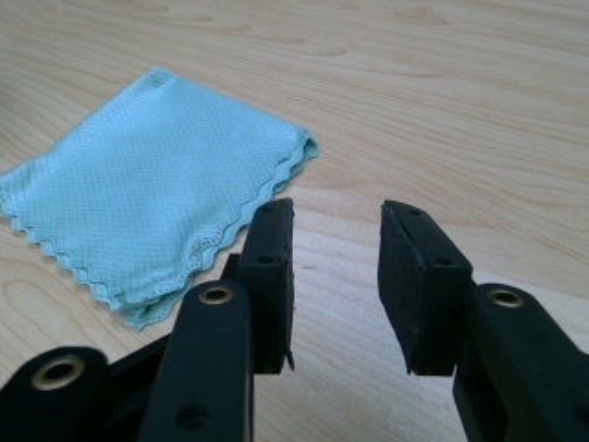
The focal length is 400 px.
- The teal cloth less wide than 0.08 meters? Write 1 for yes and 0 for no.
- 0
